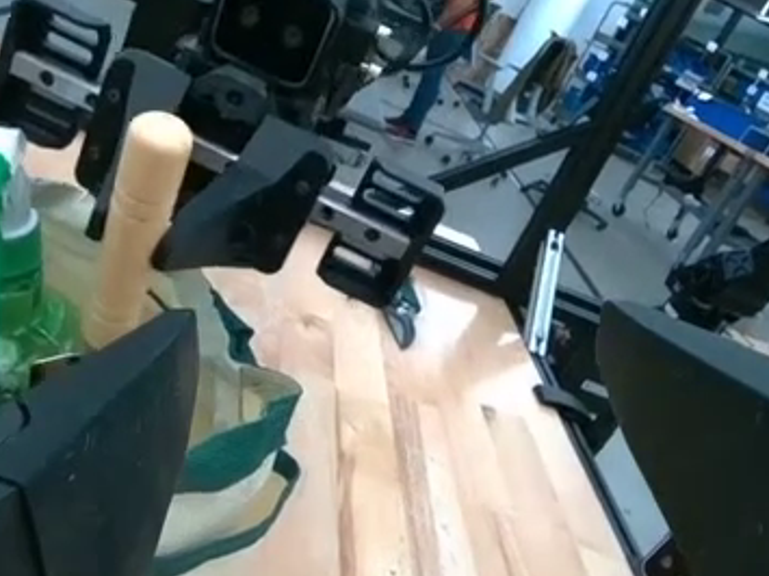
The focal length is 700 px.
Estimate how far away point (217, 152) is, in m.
0.272
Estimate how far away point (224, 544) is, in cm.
23.9
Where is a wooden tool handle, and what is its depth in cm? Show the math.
Location: (157, 152)
Edges: (107, 223), (159, 238)
Size in pixels = √((159 − 107)² + (238 − 223)²) = 54 px
Actual size ≈ 1.5 cm
Distance = focal length × actual size ÷ size in pixels = 700 × 1.5 ÷ 54 = 19.4 cm
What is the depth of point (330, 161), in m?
0.255
